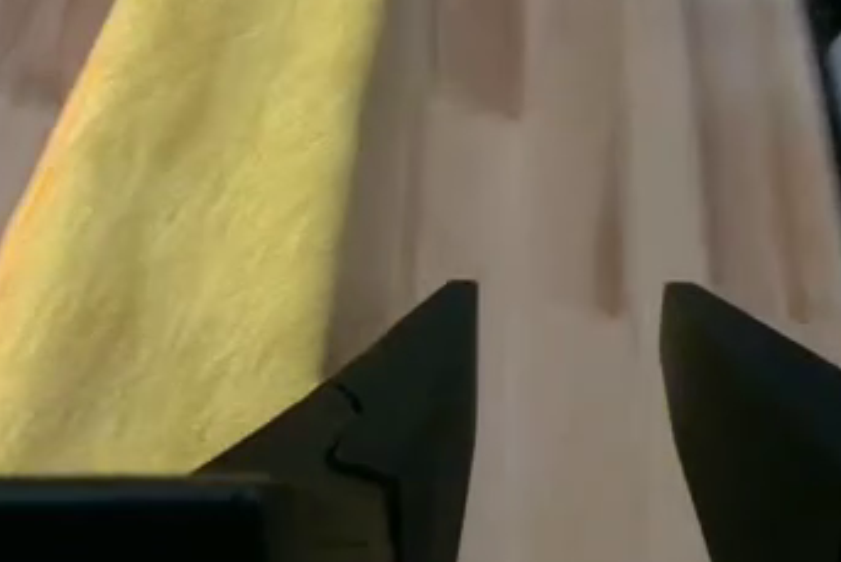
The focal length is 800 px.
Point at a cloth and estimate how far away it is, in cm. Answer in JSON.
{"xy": [143, 327], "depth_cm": 18.4}
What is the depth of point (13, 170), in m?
0.190
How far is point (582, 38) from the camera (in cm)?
32.4
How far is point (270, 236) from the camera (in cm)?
21.1
